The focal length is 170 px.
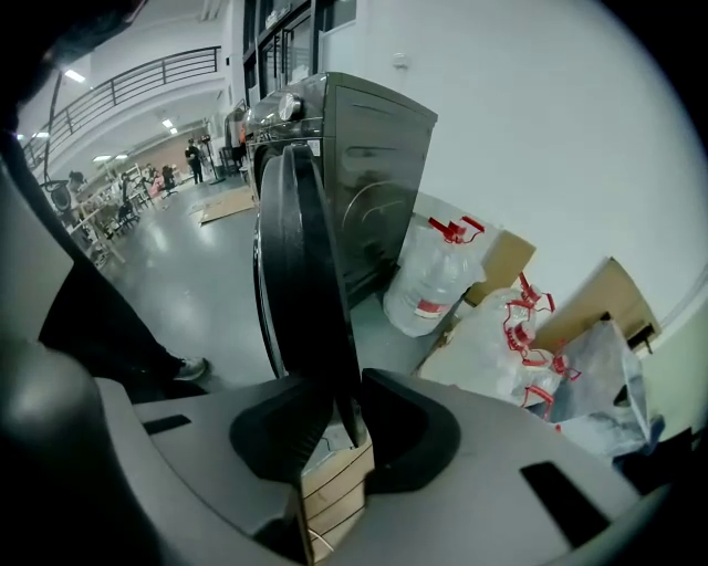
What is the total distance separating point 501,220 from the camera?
0.633m

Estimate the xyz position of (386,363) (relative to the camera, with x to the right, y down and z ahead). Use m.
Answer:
(0.156, 0.334, 0.683)

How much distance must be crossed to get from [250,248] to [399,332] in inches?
47.58

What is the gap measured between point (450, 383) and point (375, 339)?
1.199ft

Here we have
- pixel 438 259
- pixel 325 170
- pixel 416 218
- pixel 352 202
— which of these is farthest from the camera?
pixel 416 218

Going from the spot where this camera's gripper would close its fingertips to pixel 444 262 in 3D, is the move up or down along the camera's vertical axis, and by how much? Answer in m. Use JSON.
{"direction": "up", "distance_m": 0.130}

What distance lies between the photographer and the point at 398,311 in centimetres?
73.9

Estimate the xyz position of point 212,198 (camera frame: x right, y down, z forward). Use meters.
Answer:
(-2.174, -1.392, 2.016)

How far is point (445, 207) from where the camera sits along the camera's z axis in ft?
2.165

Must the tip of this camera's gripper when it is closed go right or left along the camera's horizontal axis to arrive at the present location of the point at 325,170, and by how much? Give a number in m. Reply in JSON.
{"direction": "left", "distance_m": 0.045}

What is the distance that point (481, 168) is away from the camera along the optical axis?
1.911 ft

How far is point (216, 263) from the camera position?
104.5 cm

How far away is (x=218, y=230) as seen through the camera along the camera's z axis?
1.361 metres

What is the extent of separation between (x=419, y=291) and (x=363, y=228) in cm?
30.7

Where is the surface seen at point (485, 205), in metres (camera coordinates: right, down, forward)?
(0.675, -0.410, 0.660)

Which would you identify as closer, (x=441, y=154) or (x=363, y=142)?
(x=363, y=142)

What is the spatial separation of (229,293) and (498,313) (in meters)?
1.297

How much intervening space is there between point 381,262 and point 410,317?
0.280 metres

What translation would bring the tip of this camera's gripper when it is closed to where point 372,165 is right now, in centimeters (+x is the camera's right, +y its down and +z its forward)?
(6.2, -36.5, 26.7)

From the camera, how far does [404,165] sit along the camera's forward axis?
45.4 centimetres

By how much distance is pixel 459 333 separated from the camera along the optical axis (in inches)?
21.60

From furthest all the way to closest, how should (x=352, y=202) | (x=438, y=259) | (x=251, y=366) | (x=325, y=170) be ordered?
(x=251, y=366) > (x=438, y=259) > (x=352, y=202) > (x=325, y=170)

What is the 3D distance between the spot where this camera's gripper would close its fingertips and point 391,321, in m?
0.740

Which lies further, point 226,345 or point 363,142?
point 226,345

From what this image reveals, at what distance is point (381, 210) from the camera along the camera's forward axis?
1.700 ft

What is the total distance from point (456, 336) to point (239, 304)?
1.060 meters

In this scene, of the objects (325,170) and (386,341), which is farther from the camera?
(386,341)
